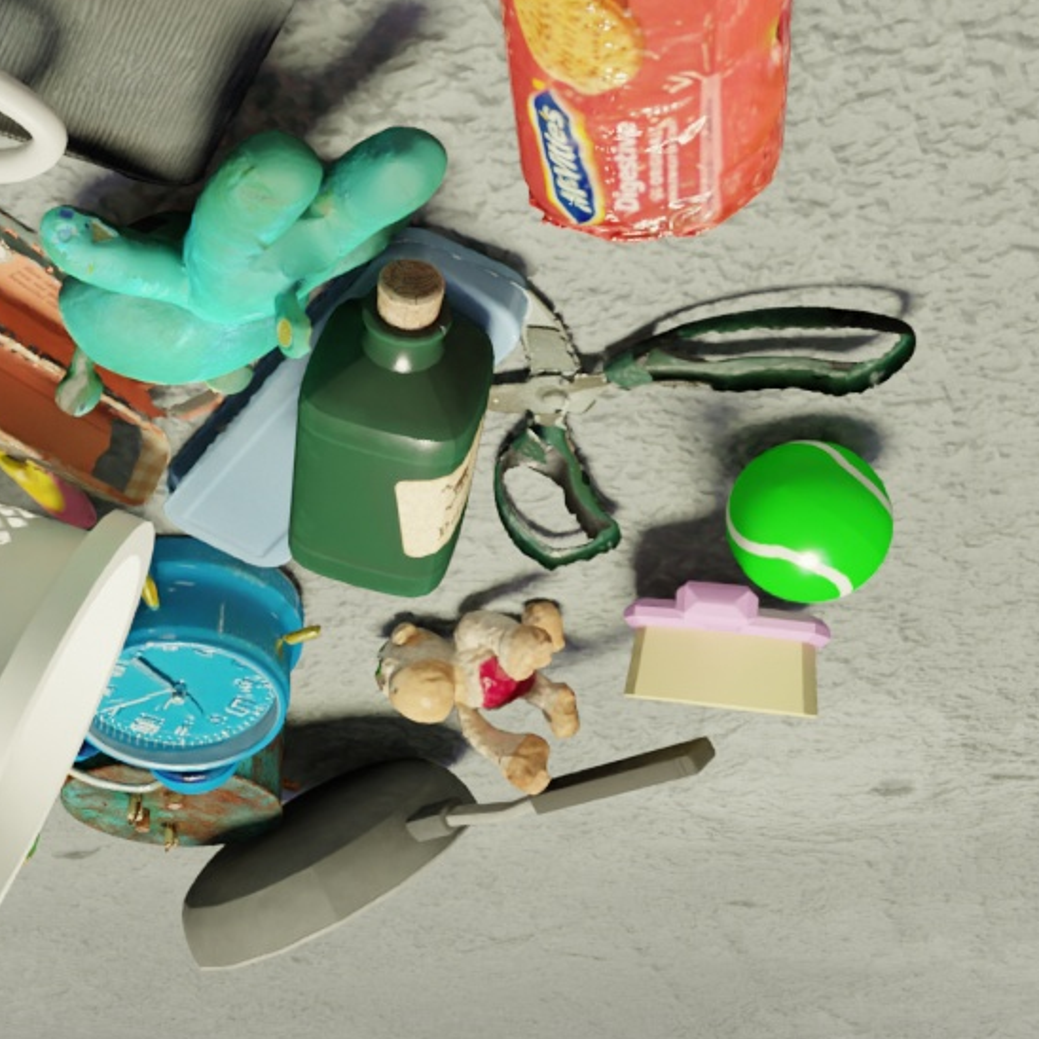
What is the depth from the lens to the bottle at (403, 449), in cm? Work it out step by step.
Opposite edges: (422, 259), (352, 586)
True span across the line of sight ≈ 11.5 cm
Span in the image = sqrt((422 - 352)^2 + (586 - 259)^2) = 334 px
Focal length ≈ 1740 px
Depth = focal length * true span / span in the image = 1740 * 11.5 / 334 = 59.9 cm
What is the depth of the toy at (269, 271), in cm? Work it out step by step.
Opposite edges: (58, 308), (446, 166)
True span across the line of sight ≈ 13.2 cm
Span in the image = sqrt((446 - 58)^2 + (308 - 166)^2) = 413 px
Depth = focal length * true span / span in the image = 1740 * 13.2 / 413 = 55.6 cm
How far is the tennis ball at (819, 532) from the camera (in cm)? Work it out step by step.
Opposite edges: (725, 522), (893, 522)
True span across the line of sight ≈ 6.8 cm
Span in the image = 893 - 725 = 168 px
Depth = focal length * true span / span in the image = 1740 * 6.8 / 168 = 70.4 cm
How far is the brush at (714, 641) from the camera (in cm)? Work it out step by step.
Opposite edges: (624, 616), (828, 641)
True span across the line of sight ≈ 8.7 cm
Span in the image = sqrt((828 - 624)^2 + (641 - 616)^2) = 206 px
Depth = focal length * true span / span in the image = 1740 * 8.7 / 206 = 73.5 cm
